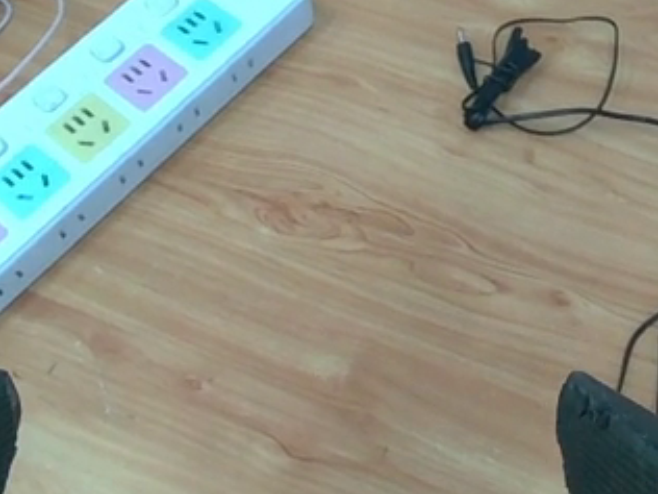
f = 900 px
A string stretched from the point at (13, 290) to the point at (529, 3) would measure 330 mm.
A string stretched from the point at (388, 184) to the point at (171, 363) would measure 146 mm.
A string stretched from the point at (434, 107) to the point at (61, 382) would measure 245 mm.
From where the picture was taken, the point at (171, 363) is about 437 mm away.
The camera's distance to the point at (652, 440) comes out to 108 mm.
